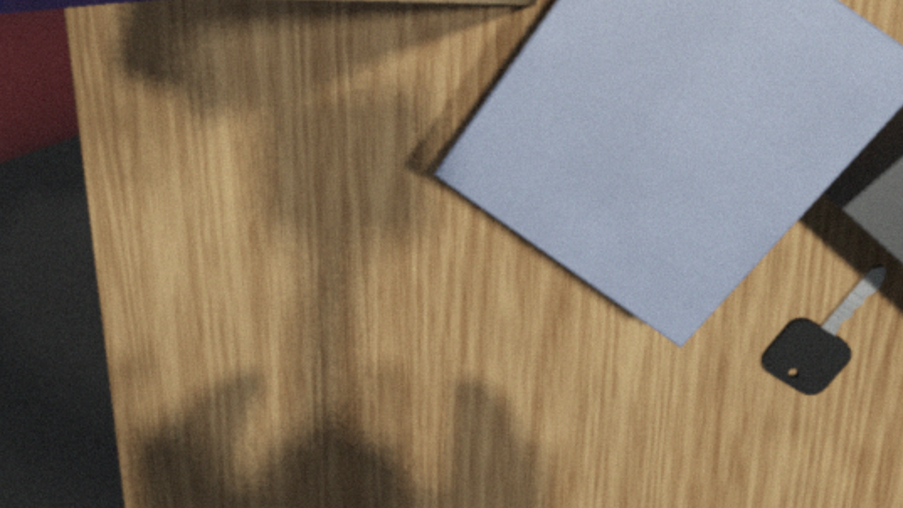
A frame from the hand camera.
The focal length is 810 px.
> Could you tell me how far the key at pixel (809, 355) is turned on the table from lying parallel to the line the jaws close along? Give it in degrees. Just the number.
60
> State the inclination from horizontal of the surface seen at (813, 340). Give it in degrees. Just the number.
0
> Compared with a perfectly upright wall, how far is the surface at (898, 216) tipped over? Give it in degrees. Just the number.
90
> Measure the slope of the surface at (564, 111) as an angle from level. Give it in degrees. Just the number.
0
